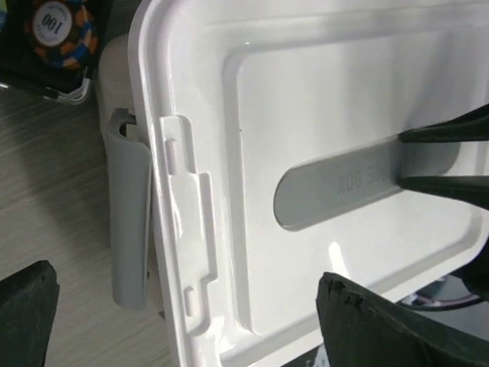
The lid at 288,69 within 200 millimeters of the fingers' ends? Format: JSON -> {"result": true}
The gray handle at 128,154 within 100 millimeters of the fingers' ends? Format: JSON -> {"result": true}
